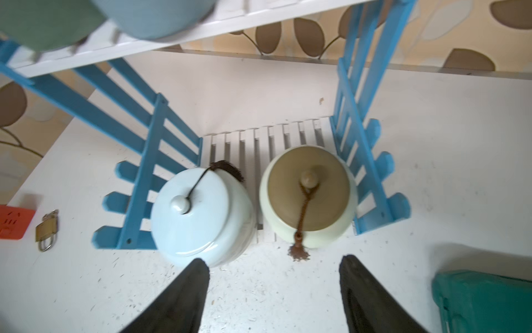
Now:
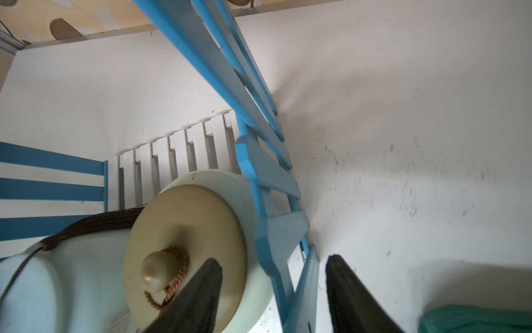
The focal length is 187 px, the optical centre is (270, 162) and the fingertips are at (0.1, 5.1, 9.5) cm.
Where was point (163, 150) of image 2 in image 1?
[250, 138]
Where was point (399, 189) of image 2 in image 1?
[420, 193]
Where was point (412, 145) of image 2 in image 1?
[430, 166]
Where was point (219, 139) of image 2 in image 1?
[294, 137]
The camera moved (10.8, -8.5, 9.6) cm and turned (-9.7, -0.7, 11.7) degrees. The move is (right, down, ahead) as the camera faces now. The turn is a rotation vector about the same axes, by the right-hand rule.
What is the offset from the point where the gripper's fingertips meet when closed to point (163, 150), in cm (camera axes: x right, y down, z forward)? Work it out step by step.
In image 1: (250, 138)
Lens distortion: small
Without the rotation = (250, 138) rotated by (9.7, 0.7, -11.7) degrees = (244, 110)
Disparity in x = 244 - 163 = 81 px
Pixels from centre = 244 - 270 = -26 px
Depth = (focal length * move right - pixels from centre * move ahead) / disparity = (187 * 10.8 - (-26) * 9.6) / 81 = (2019.6 - (-249.6)) / 81 = 2269.2 / 81 = 28.0 cm
Right of the camera = (x - centre x) * depth / focal length = (163 - 270) * 28.0 / 187 = -16.0 cm
Down from the camera = (y - centre y) * depth / focal length = (150 - 162) * 28.0 / 187 = -1.8 cm
Offset = (right, down, depth) - fingertips = (-16.0, -1.8, 28.0) - (0.1, 5.1, 9.5) = (-16.1, -6.9, 18.5) cm
If I closed now, would that point be between the fingertips? no
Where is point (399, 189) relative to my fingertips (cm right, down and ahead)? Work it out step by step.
In image 1: (420, 193)
Lens distortion: small
Without the rotation = (420, 193) rotated by (9.7, 0.7, -11.7) degrees = (424, 130)
Disparity in y = 130 - 189 = -59 px
Pixels from centre = 130 - 162 = -32 px
Depth = (focal length * move down - pixels from centre * move ahead) / disparity = (187 * (-8.5) - (-32) * 9.6) / (-59) = (-1589.5 - (-307.2)) / (-59) = -1282.3 / (-59) = 21.7 cm
Right of the camera: about 15.0 cm
Down from the camera: about 2.9 cm
Offset = (right, down, depth) - fingertips = (15.0, 2.9, 21.7) - (0.1, 5.1, 9.5) = (14.9, -2.2, 12.2) cm
If I closed now, would that point be between the fingertips? no
